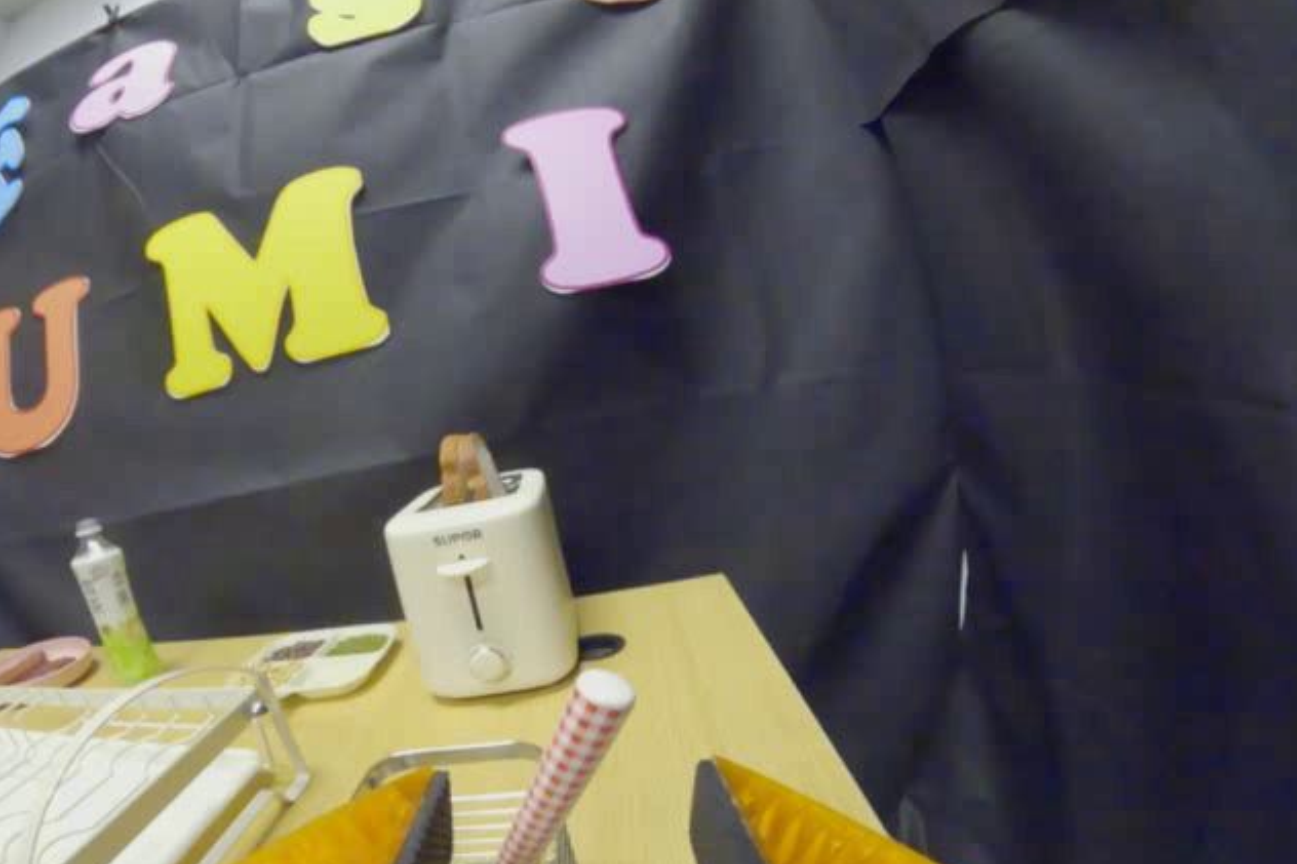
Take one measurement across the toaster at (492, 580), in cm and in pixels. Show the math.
Real span: about 13.0 cm
Endpoints: (400, 604), (565, 563)
Apparent span = sqrt((565 - 400)^2 + (604 - 563)^2) = 170 px
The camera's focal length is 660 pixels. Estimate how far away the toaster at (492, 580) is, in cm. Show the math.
Distance from the camera = focal length * real span / apparent span = 660 * 13.0 / 170 = 50.5 cm
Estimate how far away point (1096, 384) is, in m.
0.471
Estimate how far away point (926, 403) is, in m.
0.739
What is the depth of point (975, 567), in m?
0.733
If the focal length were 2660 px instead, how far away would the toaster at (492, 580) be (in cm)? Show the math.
Distance from the camera = focal length * real span / apparent span = 2660 * 13.0 / 170 = 203.4 cm
